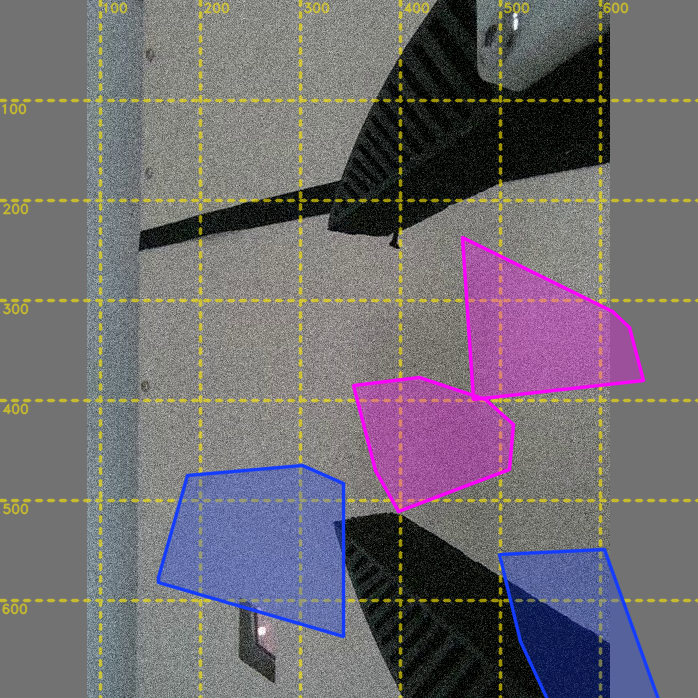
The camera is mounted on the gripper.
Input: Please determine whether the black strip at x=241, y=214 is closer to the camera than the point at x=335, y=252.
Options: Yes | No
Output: No
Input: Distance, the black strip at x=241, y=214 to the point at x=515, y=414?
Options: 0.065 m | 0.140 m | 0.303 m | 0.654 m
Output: 0.303 m
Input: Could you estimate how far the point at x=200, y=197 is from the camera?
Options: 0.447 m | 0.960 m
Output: 0.447 m
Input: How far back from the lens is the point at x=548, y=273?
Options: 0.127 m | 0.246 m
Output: 0.246 m
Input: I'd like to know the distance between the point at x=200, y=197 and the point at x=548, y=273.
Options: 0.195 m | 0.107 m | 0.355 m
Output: 0.355 m
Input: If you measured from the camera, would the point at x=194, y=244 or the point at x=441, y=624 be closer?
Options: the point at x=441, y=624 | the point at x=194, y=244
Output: the point at x=441, y=624
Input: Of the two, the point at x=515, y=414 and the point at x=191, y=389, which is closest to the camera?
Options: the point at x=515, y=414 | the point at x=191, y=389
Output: the point at x=515, y=414
